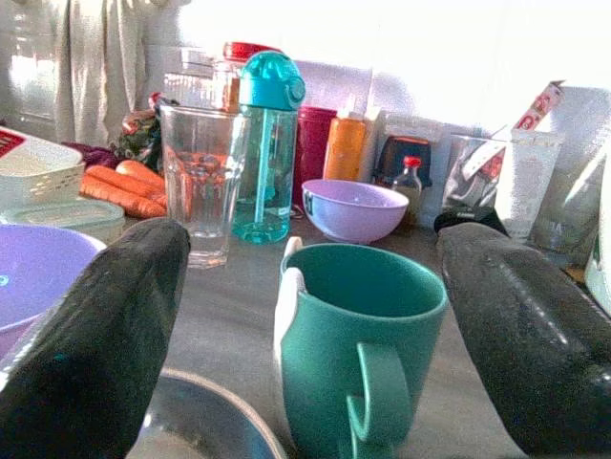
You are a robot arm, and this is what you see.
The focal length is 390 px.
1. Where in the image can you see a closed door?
I can't find the closed door in this picture.
2. Where in the image do you see the mug, and how far from the camera (in centimeters)?
[358, 335], 14.8 cm
3. Which one's nearer, the spot at pixel [113, 88] or the spot at pixel [516, 302]?
the spot at pixel [516, 302]
